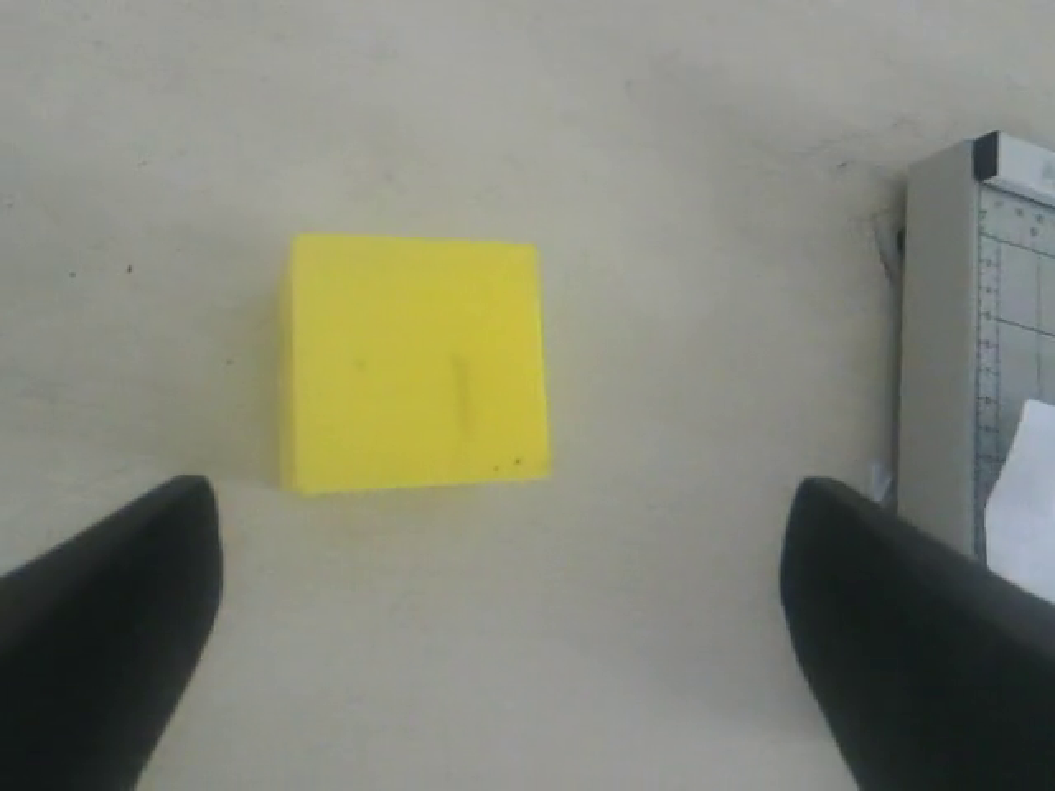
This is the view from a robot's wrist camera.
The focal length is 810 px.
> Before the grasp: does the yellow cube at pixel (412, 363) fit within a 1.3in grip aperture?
no
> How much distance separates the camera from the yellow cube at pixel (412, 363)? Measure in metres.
0.186
